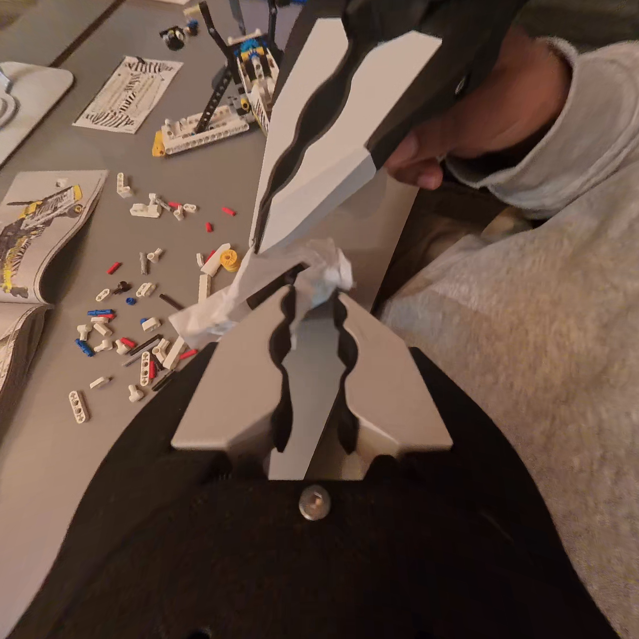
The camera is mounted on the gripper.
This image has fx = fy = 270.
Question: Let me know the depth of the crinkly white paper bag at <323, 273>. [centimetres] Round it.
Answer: 16

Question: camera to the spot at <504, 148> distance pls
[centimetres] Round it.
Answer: 16

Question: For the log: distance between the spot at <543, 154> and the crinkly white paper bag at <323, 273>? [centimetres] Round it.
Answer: 16

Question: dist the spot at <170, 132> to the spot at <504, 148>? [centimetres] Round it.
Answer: 35

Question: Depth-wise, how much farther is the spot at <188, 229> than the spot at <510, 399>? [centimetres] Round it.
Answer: 14

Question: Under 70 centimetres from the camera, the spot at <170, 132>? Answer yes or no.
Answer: Yes

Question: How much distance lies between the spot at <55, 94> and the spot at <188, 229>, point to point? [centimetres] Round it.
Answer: 34

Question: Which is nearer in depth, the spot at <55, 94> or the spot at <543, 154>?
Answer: spot at <543, 154>

